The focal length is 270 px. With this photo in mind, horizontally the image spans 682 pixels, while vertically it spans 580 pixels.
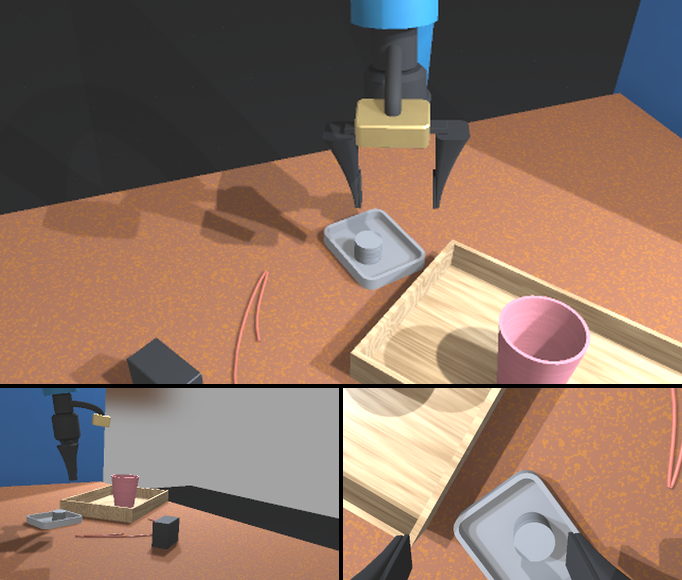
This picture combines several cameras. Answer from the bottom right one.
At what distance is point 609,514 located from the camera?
227 millimetres

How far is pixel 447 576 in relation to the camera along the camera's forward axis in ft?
0.787

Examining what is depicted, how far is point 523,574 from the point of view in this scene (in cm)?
23.6

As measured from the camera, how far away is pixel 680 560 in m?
0.236

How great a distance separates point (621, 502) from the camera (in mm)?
225

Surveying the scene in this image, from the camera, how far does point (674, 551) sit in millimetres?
234

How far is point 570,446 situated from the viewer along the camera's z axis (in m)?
0.215
